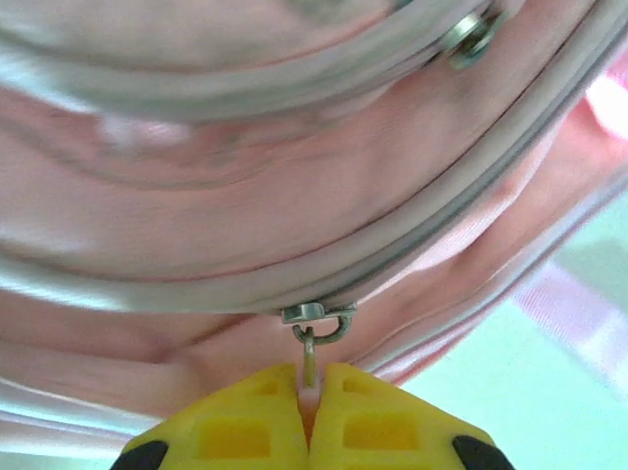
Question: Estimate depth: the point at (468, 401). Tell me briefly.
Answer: Roughly 7.1 in from the viewpoint.

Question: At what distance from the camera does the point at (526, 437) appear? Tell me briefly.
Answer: Maybe 7.3 in.

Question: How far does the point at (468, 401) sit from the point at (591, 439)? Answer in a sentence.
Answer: That's roughly 2.4 in.

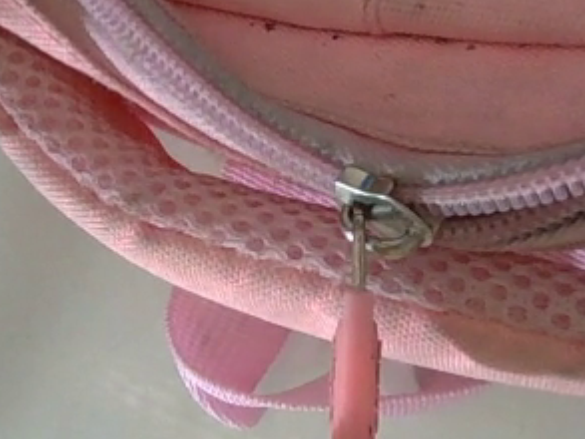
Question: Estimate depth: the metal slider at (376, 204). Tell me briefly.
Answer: Roughly 3.9 in from the viewpoint.

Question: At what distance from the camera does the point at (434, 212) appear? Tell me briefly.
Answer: Maybe 3.9 in.

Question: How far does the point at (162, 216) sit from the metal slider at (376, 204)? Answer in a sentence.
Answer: That's roughly 1.2 in.

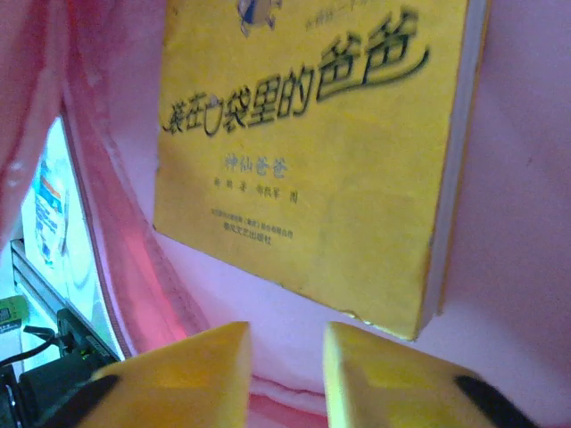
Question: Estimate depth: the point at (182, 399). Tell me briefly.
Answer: Roughly 2.3 in from the viewpoint.

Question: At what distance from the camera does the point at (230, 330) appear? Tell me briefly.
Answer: Maybe 3.4 in.

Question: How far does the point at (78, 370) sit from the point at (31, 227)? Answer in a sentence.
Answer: That's roughly 9.0 in.

